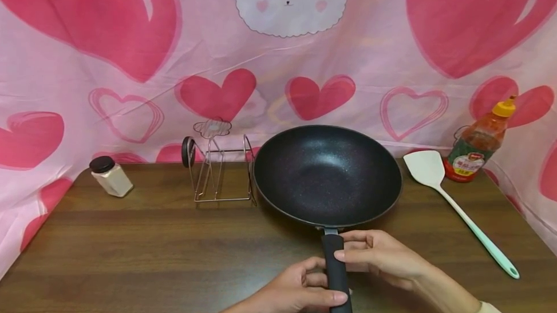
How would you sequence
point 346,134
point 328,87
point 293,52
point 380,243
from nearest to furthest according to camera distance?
point 380,243
point 293,52
point 328,87
point 346,134

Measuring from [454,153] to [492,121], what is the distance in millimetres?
110

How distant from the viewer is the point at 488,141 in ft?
1.796

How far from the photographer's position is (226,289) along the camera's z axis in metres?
0.455

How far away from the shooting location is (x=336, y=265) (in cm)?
39.2

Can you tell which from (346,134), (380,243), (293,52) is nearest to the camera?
(380,243)

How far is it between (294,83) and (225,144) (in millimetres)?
250

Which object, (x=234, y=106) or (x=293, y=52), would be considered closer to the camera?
(x=293, y=52)

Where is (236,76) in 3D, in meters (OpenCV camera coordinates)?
(-0.082, -0.174, 0.516)

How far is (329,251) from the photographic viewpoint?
0.410 metres

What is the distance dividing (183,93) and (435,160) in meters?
0.597

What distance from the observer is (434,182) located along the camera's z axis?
2.018 ft

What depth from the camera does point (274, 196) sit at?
24.22 inches

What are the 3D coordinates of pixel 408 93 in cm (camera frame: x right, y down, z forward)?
(28.6, -15.3, 57.5)

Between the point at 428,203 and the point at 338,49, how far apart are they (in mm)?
413

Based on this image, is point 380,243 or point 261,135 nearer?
point 380,243

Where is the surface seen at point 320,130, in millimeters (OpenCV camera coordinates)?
(110, -75, 693)

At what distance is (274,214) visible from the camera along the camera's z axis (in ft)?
1.904

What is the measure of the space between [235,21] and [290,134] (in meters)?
0.341

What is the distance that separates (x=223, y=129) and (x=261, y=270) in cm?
35.7

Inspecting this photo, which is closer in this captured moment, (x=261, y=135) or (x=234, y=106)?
(x=234, y=106)

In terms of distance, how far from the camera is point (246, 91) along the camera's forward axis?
0.558 m

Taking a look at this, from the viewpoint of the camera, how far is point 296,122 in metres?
0.660
